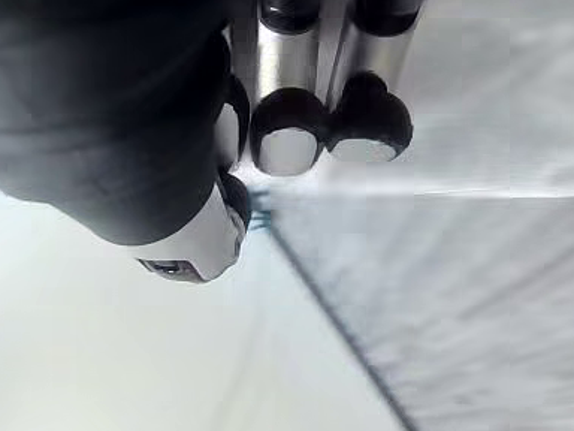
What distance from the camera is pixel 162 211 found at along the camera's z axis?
81mm

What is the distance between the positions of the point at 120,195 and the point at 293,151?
0.205ft

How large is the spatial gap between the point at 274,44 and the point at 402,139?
40 mm

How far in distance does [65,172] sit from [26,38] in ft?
0.08

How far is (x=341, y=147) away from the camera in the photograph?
12.1 centimetres

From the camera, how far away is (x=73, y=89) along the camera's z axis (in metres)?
0.05

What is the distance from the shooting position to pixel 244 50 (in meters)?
0.11

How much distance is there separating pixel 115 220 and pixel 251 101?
61 mm

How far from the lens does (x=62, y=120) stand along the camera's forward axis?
0.05 metres

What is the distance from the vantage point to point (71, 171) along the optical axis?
6.2 cm

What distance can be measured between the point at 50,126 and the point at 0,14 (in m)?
0.02

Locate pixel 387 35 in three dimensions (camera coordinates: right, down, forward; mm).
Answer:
(23, -42, 110)

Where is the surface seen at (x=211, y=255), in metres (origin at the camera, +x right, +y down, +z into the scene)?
(-0.020, 0.011, 0.120)

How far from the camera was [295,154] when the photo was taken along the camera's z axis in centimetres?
12.4

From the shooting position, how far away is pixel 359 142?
120mm

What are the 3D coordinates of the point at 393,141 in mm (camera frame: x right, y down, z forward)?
(26, -19, 119)

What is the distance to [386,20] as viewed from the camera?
0.10 metres

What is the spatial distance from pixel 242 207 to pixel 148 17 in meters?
0.08
